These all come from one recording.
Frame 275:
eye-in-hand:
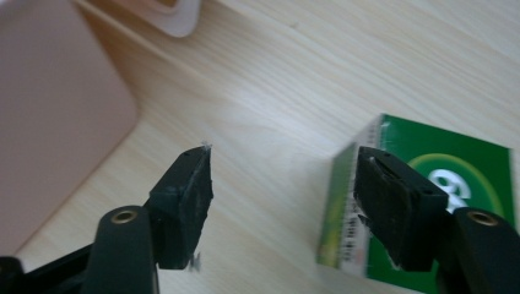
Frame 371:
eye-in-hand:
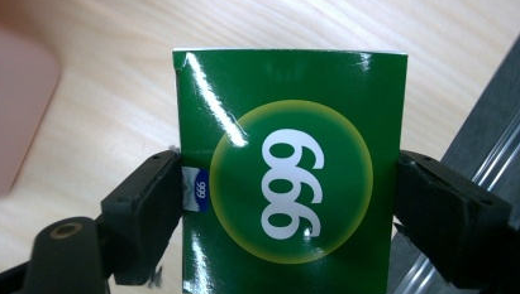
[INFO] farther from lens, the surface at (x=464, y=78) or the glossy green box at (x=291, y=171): the surface at (x=464, y=78)
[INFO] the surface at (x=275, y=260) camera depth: 9 cm
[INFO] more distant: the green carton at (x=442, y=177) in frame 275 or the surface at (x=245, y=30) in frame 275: the surface at (x=245, y=30) in frame 275
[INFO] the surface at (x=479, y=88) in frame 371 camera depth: 25 cm
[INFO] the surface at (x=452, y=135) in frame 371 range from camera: 26 cm
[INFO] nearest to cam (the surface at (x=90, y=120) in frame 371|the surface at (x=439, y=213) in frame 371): the surface at (x=439, y=213) in frame 371
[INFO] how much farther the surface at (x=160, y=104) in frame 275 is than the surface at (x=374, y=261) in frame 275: 10 cm
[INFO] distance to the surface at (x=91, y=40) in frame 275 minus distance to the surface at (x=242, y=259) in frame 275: -5 cm
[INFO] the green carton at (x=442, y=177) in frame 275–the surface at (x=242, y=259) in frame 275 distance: 13 cm
